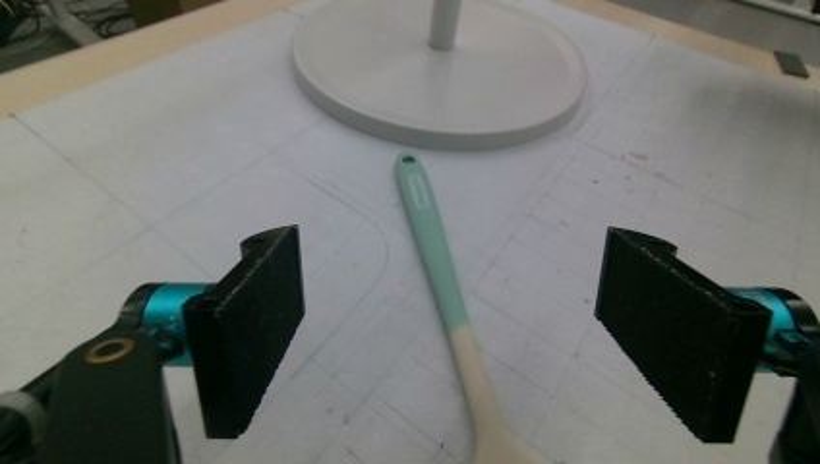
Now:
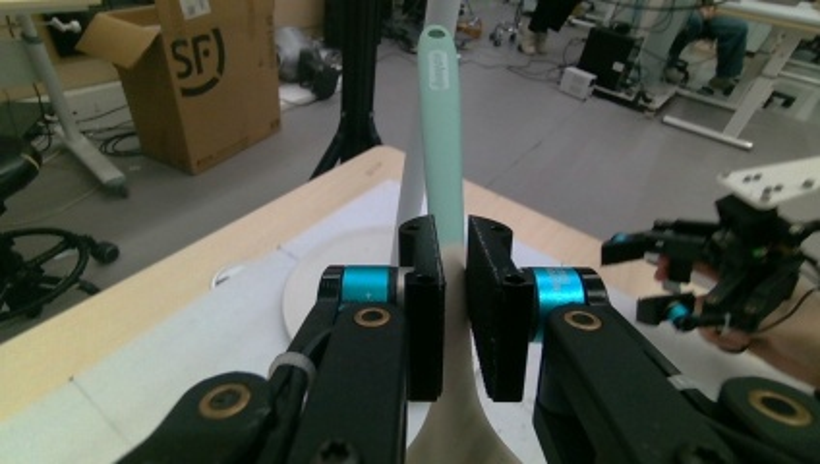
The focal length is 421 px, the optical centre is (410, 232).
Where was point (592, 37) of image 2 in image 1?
out of view
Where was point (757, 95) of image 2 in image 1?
out of view
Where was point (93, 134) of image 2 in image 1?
[84, 16]
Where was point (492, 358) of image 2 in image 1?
on the gripper
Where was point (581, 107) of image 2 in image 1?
out of view
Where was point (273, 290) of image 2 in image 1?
[279, 46]
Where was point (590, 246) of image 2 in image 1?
[683, 29]
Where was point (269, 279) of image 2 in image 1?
[274, 35]
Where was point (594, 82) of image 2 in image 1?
out of view
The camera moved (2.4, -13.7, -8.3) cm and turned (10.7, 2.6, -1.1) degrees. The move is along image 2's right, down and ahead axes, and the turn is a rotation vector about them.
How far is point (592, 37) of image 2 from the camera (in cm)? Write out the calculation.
In image 1: out of view, so can't triangulate
Depth ≈ 301.8 cm
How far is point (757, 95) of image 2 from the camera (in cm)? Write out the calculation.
In image 1: out of view, so can't triangulate
Depth ≈ 260.5 cm
